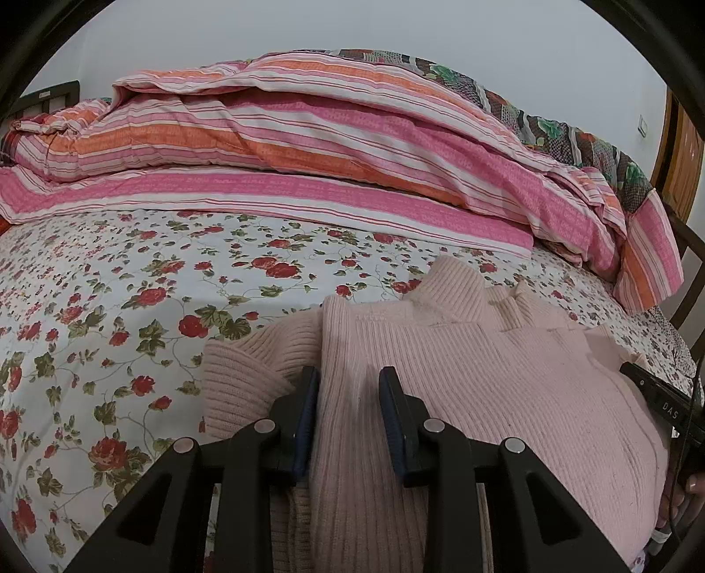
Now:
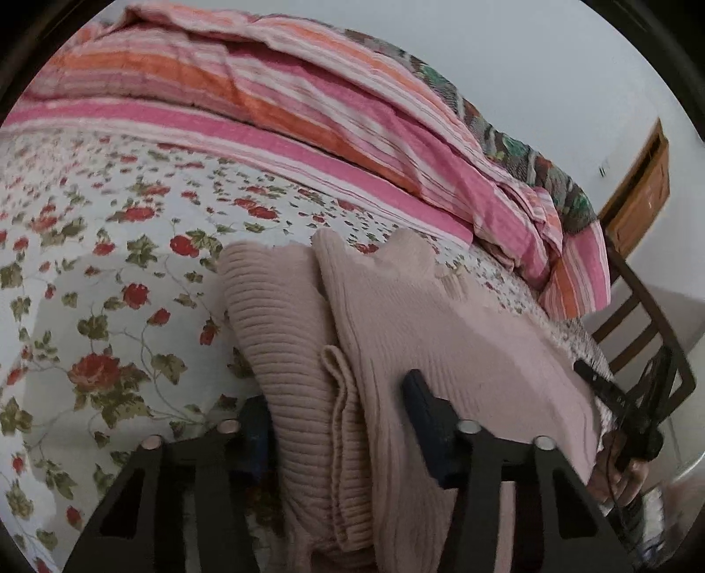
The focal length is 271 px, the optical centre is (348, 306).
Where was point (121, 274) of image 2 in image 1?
[132, 367]
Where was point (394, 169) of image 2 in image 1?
[431, 185]
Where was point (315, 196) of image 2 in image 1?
[347, 235]
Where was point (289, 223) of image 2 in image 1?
[312, 276]
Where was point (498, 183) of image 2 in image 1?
[545, 173]
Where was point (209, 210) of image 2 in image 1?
[223, 279]
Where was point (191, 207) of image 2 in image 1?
[203, 281]
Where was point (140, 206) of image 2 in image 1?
[154, 287]
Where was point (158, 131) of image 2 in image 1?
[178, 198]
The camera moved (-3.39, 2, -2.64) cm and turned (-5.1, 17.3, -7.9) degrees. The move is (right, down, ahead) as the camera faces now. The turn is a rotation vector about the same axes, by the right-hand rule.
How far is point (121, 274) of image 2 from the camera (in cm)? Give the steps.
In image 1: (132, 367)
Lens distortion: too large to triangulate
Estimated depth ≈ 9.6 cm
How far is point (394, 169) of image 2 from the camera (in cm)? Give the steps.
In image 1: (431, 185)
Lens distortion: too large to triangulate
Estimated depth ≈ 37.8 cm
